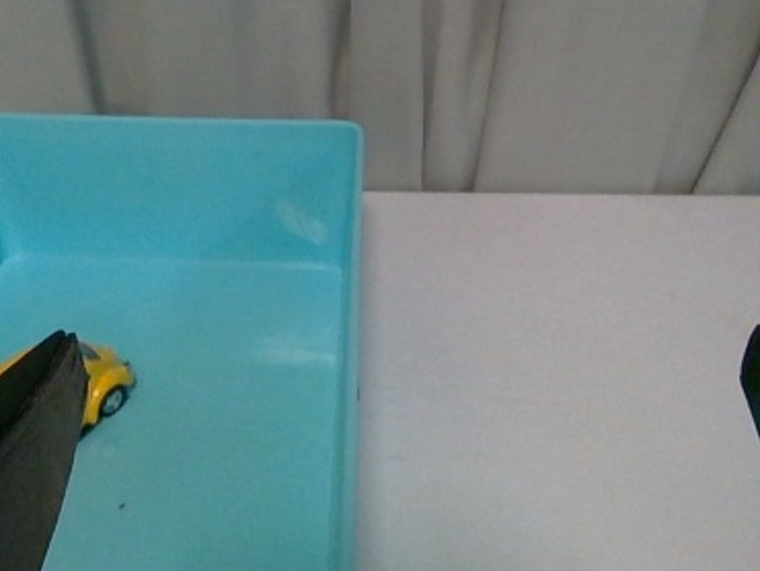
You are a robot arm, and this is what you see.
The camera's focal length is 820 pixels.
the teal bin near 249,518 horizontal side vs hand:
Left
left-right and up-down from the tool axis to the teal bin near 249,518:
0.043 metres left / 0.243 metres down
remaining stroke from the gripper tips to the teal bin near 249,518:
0.155 metres
